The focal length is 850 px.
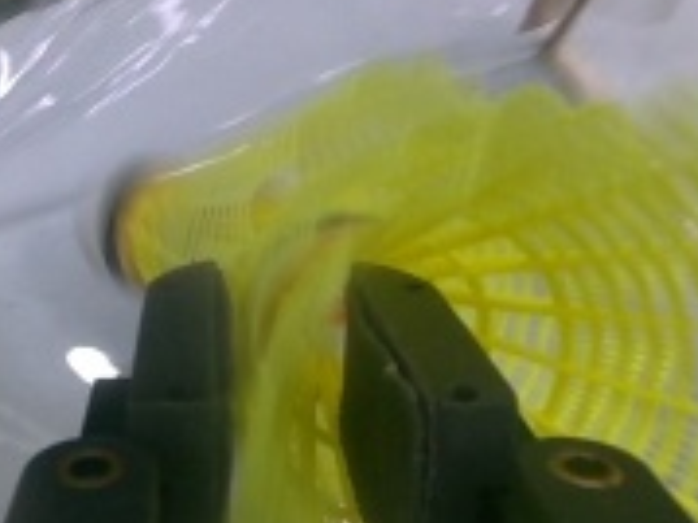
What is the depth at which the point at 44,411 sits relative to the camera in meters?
0.20

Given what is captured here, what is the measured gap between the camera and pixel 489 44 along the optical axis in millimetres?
272

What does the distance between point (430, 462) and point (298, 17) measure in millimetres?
213

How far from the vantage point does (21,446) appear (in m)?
0.20

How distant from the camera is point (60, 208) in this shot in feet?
0.74

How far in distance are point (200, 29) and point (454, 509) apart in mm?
212

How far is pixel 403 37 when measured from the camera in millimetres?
268

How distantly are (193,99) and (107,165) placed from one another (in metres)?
0.03

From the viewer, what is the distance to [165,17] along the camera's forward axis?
25.8cm

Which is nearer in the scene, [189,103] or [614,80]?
[189,103]

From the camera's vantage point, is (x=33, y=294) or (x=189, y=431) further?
(x=33, y=294)

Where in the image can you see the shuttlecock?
(633, 263)

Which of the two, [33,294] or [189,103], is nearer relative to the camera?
[33,294]

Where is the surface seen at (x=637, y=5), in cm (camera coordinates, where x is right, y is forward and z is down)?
(8.9, 28.6, -8.0)

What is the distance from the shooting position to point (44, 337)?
21.1 centimetres

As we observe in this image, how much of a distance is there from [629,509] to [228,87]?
202 millimetres

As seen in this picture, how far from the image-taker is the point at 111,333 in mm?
214

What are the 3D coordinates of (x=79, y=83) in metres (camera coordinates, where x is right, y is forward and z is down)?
(-0.080, 0.243, -0.053)
